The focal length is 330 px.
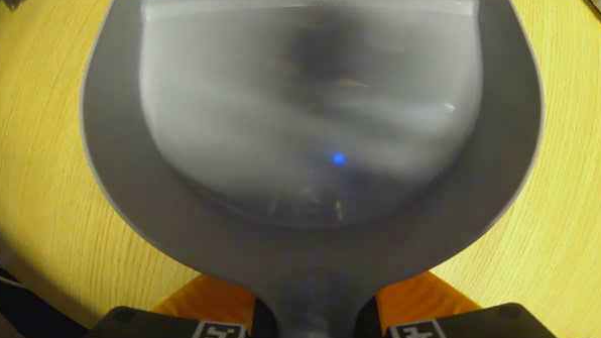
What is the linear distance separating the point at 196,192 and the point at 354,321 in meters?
0.100

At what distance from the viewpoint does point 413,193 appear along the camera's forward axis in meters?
0.153

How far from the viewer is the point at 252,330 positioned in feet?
0.280

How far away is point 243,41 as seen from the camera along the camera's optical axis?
0.148 meters

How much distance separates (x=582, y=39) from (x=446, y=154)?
0.472ft

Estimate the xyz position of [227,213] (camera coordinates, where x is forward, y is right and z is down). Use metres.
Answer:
(0.153, -0.035, 0.025)

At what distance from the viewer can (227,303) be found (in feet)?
0.330

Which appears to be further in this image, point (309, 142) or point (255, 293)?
point (309, 142)

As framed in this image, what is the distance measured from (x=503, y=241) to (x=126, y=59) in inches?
9.32

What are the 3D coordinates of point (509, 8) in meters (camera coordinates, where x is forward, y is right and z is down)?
(0.118, 0.107, -0.085)

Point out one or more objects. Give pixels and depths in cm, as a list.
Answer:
- grey dustpan (312, 115): 15.5 cm

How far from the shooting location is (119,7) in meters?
0.129

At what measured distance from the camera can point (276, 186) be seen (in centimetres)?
15.6

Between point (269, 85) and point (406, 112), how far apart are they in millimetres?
70

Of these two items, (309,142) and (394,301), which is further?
(309,142)

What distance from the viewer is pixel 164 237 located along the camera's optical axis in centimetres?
12.0

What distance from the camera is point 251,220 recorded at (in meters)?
0.154
